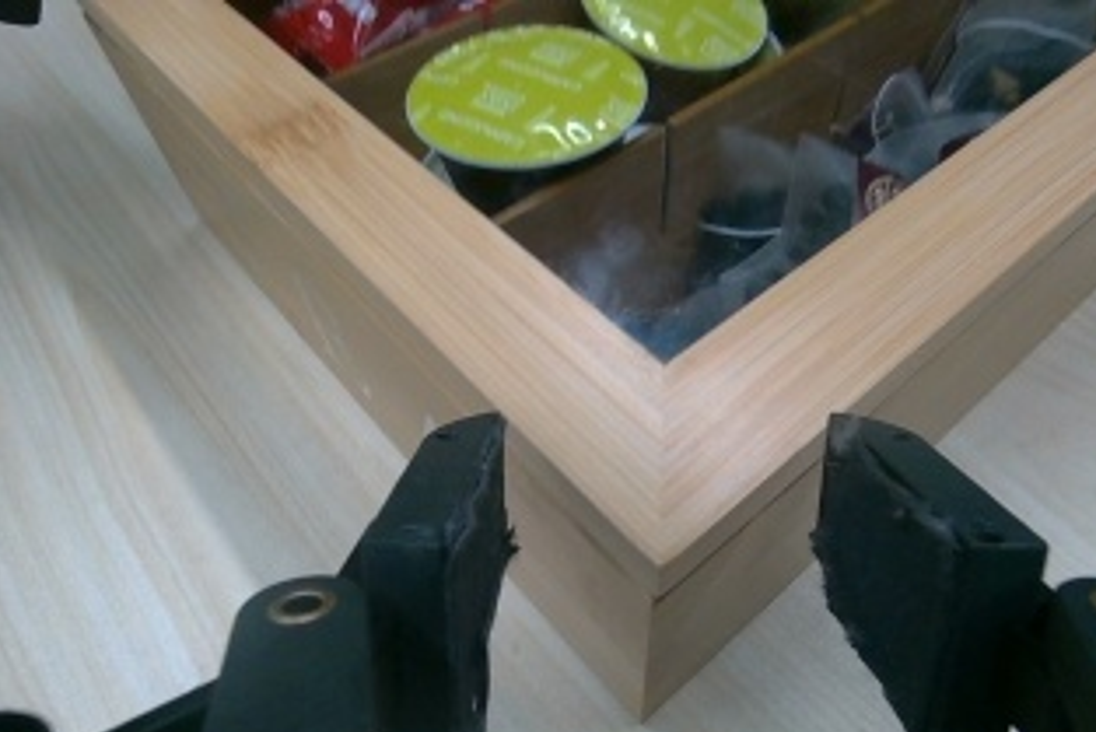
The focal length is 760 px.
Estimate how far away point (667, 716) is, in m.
0.171
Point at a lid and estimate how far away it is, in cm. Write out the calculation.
Pixel: (530, 96)
Edge pixels: (407, 98), (642, 98)
Size in pixels = 642 - 407 = 235 px
Real size: about 5.2 cm
Distance = focal length * real size / size in pixels = 760 * 5.2 / 235 = 16.8 cm
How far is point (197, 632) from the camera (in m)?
0.184
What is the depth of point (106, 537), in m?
0.199
